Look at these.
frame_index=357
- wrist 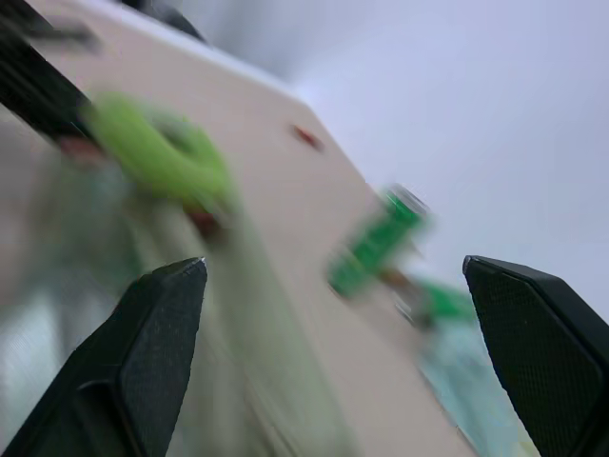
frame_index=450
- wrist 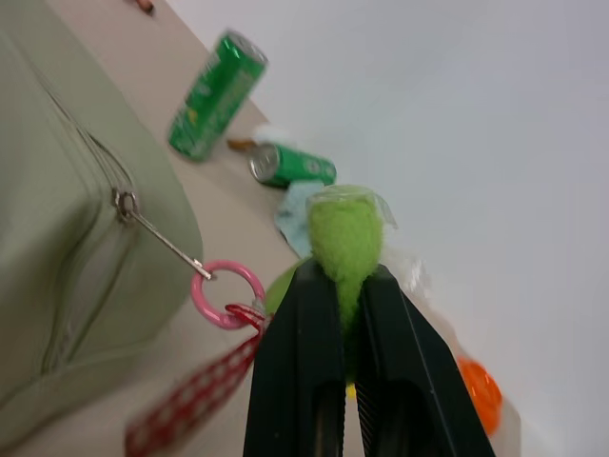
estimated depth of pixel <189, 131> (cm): 40
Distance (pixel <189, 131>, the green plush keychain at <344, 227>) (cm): 36
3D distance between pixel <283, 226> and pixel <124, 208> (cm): 33
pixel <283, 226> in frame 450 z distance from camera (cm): 45
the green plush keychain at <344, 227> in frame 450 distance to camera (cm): 8
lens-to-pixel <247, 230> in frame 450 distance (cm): 42
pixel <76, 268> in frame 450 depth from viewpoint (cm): 12
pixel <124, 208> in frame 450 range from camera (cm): 12
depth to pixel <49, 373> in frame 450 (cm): 14
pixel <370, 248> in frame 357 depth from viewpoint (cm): 41
